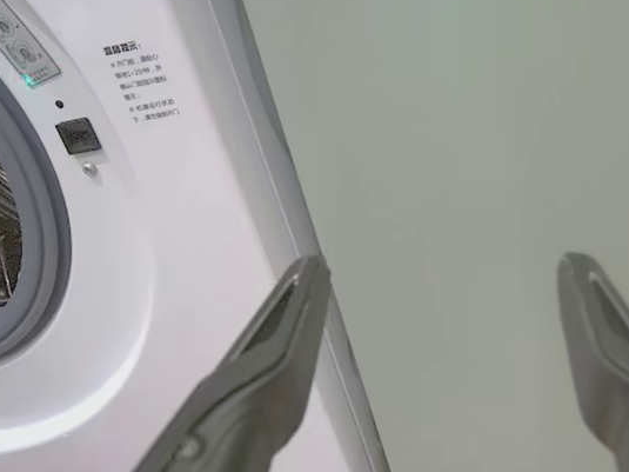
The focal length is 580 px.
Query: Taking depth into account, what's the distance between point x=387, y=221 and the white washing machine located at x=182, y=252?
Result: The actual distance between point x=387, y=221 and the white washing machine located at x=182, y=252 is close to 14.4 centimetres.
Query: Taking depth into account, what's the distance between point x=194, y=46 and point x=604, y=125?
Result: The actual distance between point x=194, y=46 and point x=604, y=125 is close to 26.2 centimetres.
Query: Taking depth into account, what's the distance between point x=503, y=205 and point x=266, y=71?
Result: The actual distance between point x=503, y=205 and point x=266, y=71 is close to 18.1 centimetres.
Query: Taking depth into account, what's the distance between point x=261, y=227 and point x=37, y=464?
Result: The actual distance between point x=261, y=227 and point x=37, y=464 is close to 33.4 centimetres.
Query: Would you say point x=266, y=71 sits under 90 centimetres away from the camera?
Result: yes
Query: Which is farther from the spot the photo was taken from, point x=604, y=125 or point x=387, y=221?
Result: Of point x=604, y=125 and point x=387, y=221, the one with the larger depth is point x=387, y=221.
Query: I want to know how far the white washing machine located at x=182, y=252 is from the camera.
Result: The white washing machine located at x=182, y=252 is at a depth of 43.2 centimetres.
